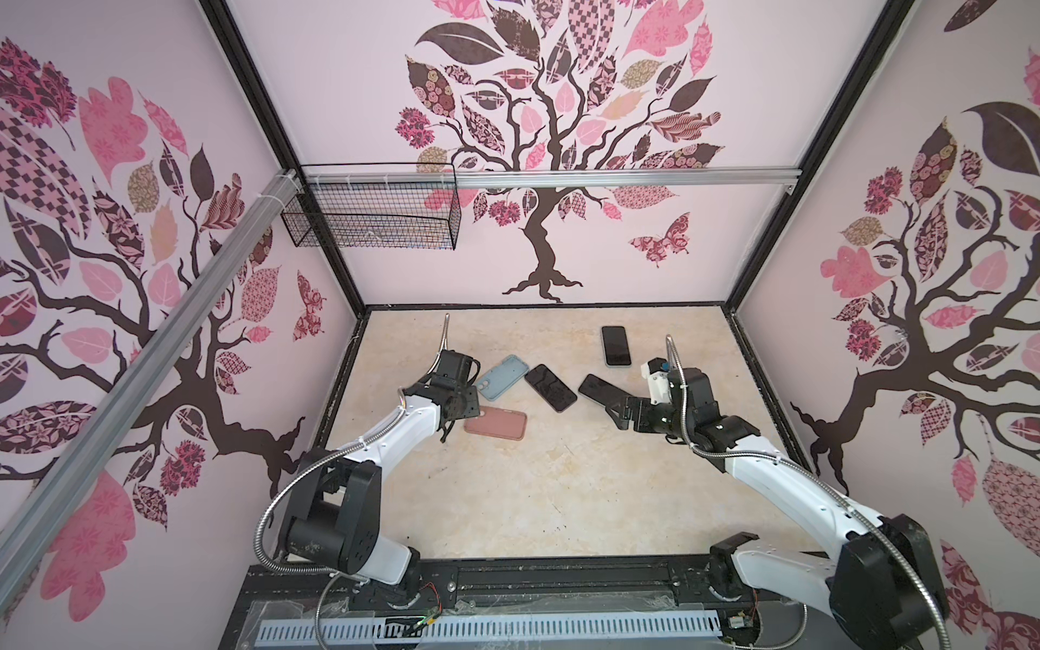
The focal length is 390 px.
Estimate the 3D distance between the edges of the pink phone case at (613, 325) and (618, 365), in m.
0.137
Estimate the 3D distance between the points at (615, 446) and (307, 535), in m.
0.675
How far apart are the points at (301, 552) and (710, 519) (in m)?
0.765
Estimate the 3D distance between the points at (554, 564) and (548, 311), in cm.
71.3
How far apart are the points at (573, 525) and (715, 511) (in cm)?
31.0
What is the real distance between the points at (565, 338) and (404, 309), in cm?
51.8
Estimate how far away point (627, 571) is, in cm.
77.7
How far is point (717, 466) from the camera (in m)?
0.608
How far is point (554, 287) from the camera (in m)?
1.240
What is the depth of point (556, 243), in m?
1.131
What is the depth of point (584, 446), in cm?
94.1
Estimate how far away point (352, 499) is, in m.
0.438
